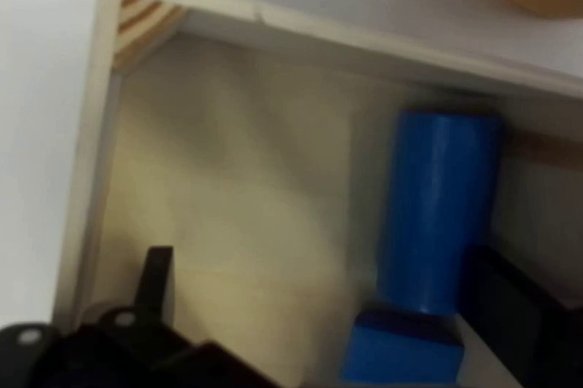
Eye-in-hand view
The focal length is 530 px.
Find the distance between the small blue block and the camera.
~16.9 cm
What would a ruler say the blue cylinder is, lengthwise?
~5.9 cm
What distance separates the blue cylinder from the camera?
~15.2 cm
